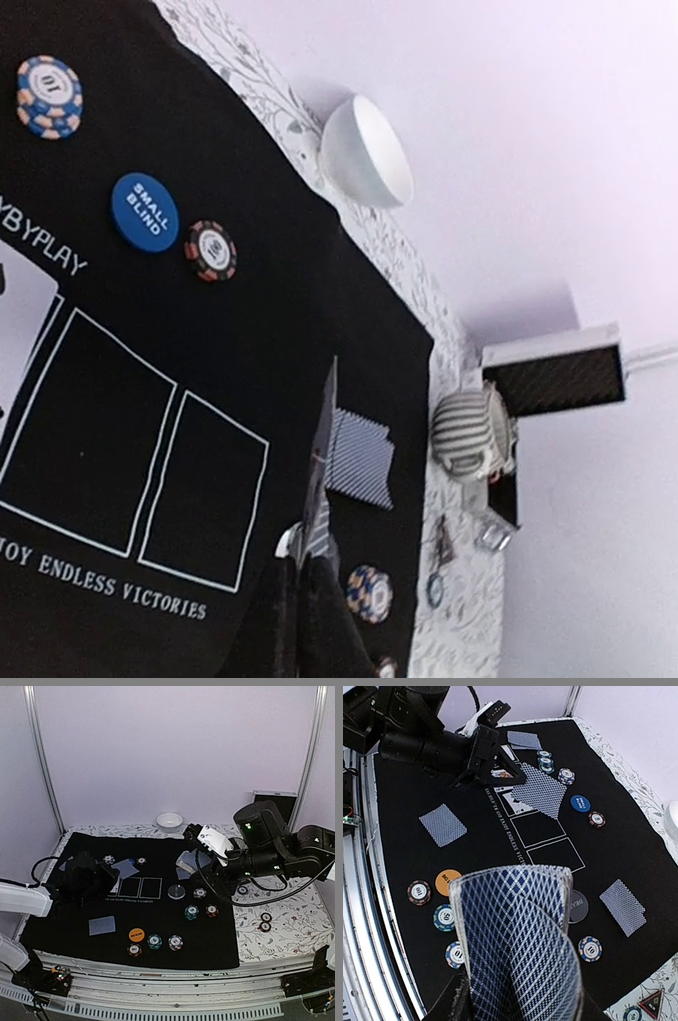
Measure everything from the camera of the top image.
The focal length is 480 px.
(1) am i right that the blue disc at (x=144, y=212) is further from camera than the striped chip at (x=211, y=250)
True or false?
Solution: False
(2) Please report the distance between the lens and the black mat at (x=273, y=325). Answer in centimeters. Number only.
Solution: 32.8
(3) The point at (x=212, y=452) — depth? Answer in centimeters. Number only.
Solution: 25.3
